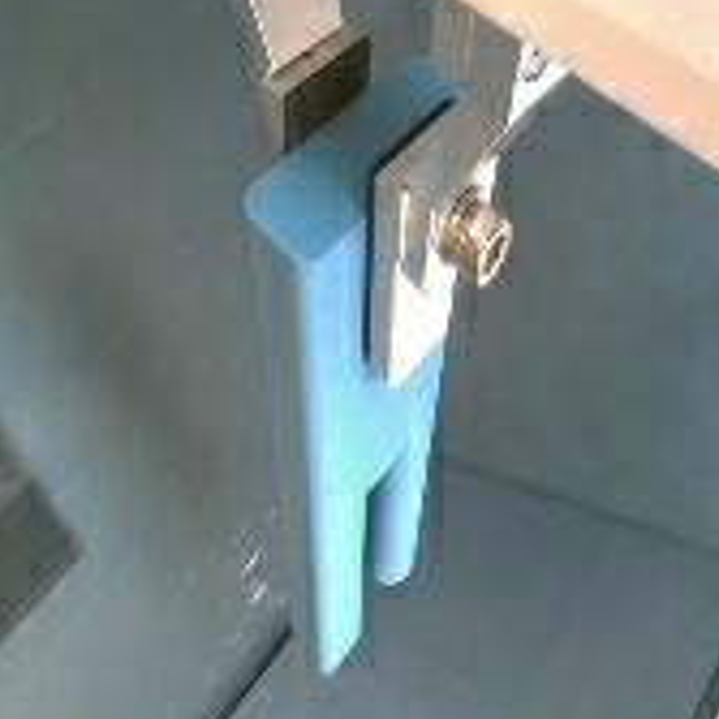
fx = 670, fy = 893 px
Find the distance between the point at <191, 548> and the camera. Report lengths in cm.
Approximately 36.6 centimeters.
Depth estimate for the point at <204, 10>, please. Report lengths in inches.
That's 14.6 inches.
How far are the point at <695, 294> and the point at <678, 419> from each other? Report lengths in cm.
About 6.1 centimeters.
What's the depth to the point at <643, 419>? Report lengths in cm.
Looks like 42.3 centimeters.
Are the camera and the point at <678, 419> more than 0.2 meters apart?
yes
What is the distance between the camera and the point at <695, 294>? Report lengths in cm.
39.5 centimeters, roughly.
